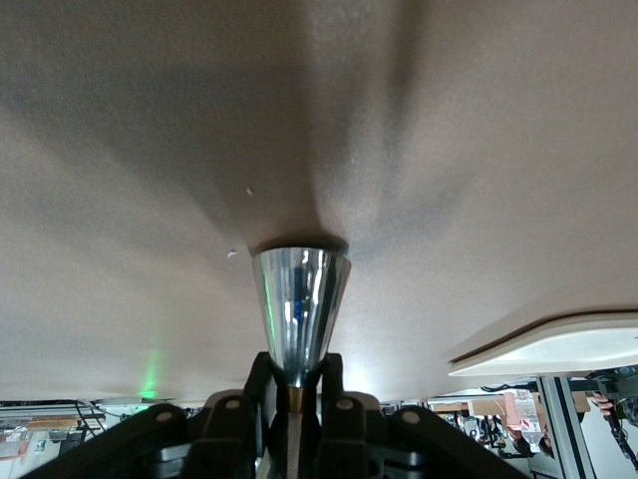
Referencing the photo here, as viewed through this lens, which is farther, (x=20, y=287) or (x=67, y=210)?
(x=20, y=287)

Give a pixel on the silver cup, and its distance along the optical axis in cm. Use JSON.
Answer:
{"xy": [299, 309], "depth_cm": 14.2}

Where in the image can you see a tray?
(559, 350)

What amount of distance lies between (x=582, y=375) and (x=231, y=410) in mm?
714

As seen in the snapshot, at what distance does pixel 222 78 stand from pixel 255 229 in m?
0.07

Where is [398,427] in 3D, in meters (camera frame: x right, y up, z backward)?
(0.021, -0.051, -0.107)

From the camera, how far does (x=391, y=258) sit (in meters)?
0.17

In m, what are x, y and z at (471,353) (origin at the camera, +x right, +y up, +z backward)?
(0.172, -0.127, -0.444)

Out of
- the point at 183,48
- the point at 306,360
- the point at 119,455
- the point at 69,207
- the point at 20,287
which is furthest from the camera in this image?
the point at 20,287

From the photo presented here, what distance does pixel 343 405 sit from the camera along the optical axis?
11.7cm

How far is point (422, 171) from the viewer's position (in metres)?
0.11

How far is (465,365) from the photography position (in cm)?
45.5

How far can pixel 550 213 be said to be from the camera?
136mm

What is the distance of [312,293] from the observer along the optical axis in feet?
0.47

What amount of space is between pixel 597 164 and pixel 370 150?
0.07 m

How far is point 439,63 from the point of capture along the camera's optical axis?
7.6cm

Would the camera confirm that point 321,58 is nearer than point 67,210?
Yes

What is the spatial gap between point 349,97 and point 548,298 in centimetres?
21.6

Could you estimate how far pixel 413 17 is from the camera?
0.07 metres

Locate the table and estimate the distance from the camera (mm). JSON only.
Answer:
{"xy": [479, 150], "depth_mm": 102}
